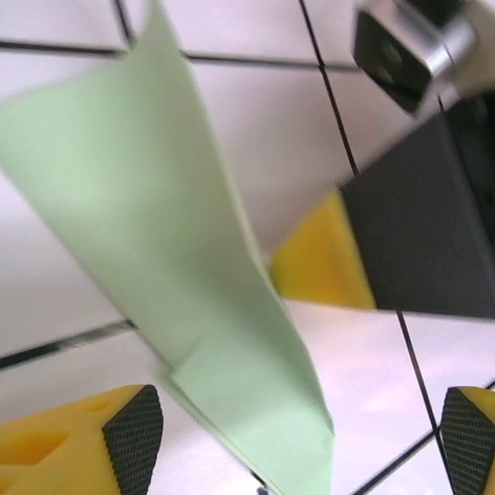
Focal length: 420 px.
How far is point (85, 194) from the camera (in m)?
0.141
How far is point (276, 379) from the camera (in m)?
0.168
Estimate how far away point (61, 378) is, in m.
0.127
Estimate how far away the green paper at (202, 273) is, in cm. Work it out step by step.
Actual size ≈ 17.9 cm
Edges: (74, 81), (331, 465)
Size in the image = √((331 - 74)² + (465 - 81)²) = 462 px
Depth = focal length · actual size / size in the image = 420 · 17.9 / 462 = 16.3 cm
